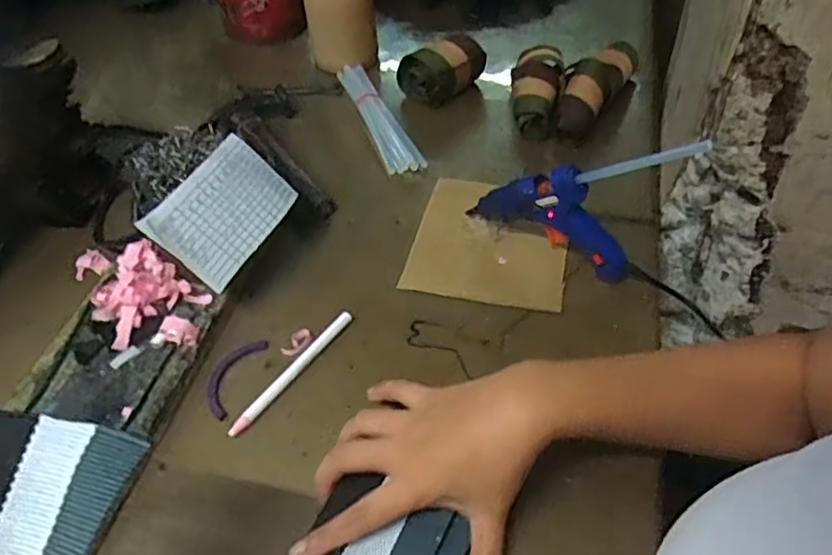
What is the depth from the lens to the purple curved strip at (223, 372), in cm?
48.0
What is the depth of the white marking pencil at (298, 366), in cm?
47.9
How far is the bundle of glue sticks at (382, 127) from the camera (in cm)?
69.1
